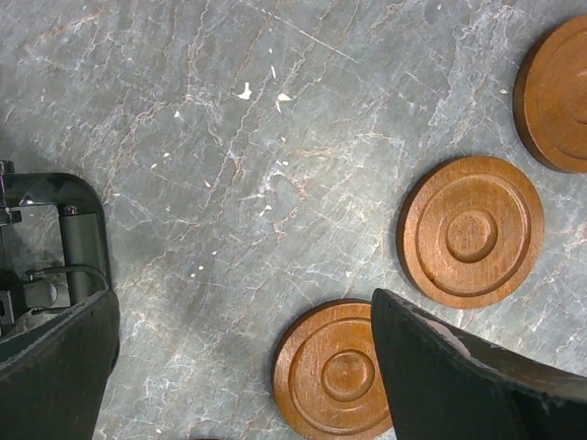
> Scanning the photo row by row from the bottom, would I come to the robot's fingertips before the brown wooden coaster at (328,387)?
No.
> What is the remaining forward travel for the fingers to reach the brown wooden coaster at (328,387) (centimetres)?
Roughly 4.0 centimetres ahead of the tips.
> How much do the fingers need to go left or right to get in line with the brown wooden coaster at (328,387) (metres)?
My estimate is 0.060 metres to the right.
